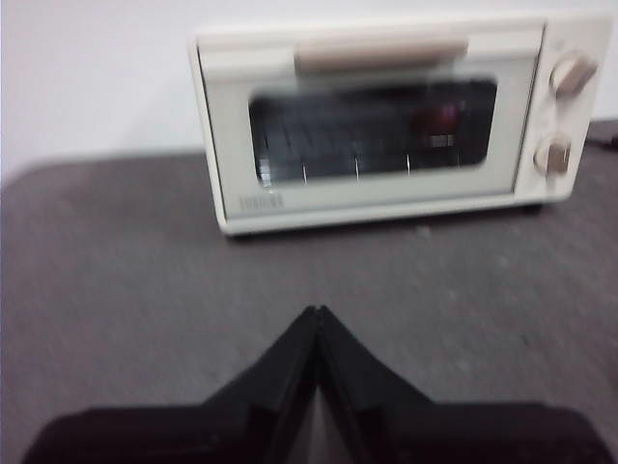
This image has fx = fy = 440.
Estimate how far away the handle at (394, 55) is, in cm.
35.3
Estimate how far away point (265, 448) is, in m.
0.065
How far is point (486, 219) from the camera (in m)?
0.483
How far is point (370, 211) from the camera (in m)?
0.434
